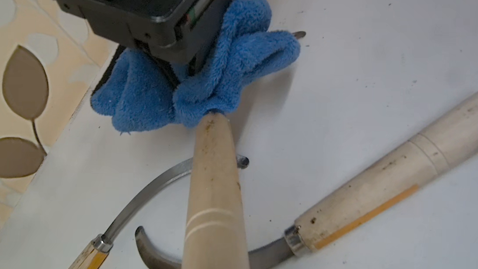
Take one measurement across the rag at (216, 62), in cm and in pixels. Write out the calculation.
Actual size ≈ 14.6 cm
Edge pixels: (104, 115), (285, 30)
Size in the image = √((285 − 104)² + (115 − 30)²) = 200 px
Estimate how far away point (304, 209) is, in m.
0.20
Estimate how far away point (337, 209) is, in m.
0.17
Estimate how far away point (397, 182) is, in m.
0.16
